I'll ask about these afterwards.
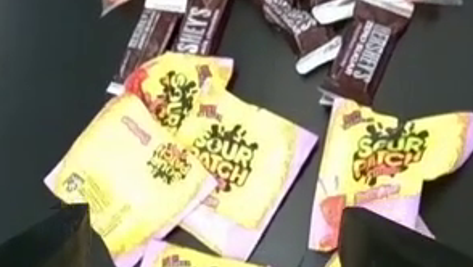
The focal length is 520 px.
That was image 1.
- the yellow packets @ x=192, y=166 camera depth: 291 mm
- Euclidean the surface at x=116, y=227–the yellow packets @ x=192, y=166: 57 mm
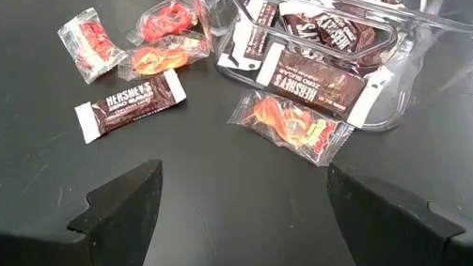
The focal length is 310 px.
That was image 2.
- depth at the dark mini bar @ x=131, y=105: 216 mm
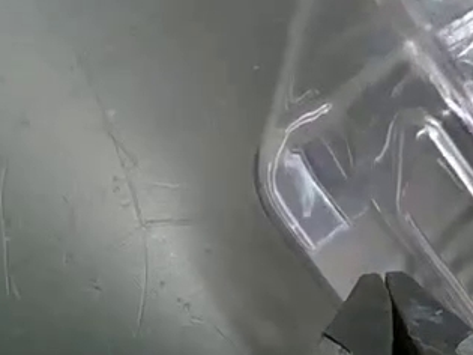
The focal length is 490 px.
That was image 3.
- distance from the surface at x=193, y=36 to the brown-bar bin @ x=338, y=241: 91 mm
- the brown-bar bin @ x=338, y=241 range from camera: 167 mm
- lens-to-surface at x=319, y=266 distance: 163 mm
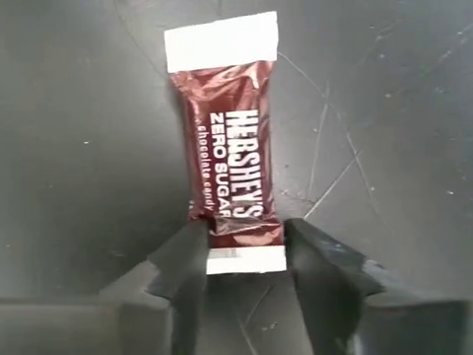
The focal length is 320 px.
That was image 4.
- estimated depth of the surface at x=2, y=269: 95 mm
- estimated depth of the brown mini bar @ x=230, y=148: 94 mm
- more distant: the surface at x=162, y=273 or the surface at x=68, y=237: The surface at x=68, y=237
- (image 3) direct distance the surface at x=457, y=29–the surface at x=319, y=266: 133 mm
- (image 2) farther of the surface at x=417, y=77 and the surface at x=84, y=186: The surface at x=417, y=77
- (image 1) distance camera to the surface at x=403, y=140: 262 mm
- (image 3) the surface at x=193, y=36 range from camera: 188 mm
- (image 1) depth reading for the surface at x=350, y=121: 277 mm
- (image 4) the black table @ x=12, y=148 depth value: 95 mm
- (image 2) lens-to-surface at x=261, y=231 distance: 185 mm
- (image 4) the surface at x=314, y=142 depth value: 109 mm
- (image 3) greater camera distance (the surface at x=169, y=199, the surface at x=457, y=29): The surface at x=457, y=29
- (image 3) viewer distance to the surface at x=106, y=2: 186 mm
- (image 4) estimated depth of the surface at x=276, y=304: 107 mm
